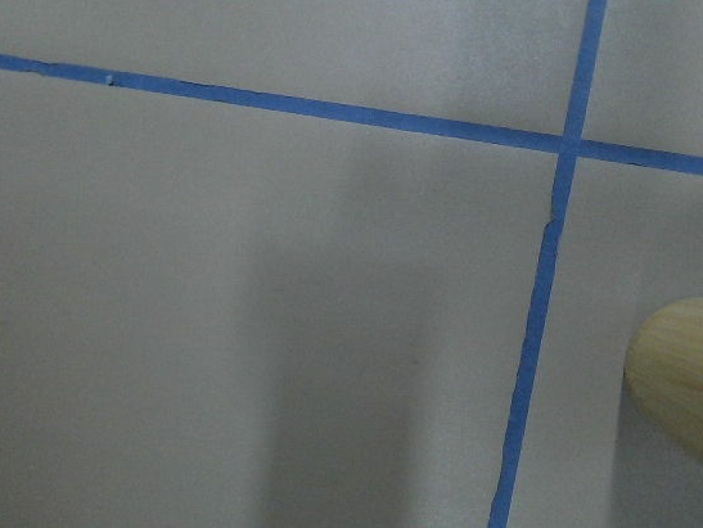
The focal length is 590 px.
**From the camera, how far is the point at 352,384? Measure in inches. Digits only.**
13.8

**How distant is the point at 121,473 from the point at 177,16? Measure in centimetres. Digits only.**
28.9

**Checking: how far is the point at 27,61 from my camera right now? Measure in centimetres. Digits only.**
39.4

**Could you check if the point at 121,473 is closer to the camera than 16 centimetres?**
No.

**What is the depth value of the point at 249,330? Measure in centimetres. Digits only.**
36.3

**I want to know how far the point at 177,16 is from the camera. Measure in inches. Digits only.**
14.8

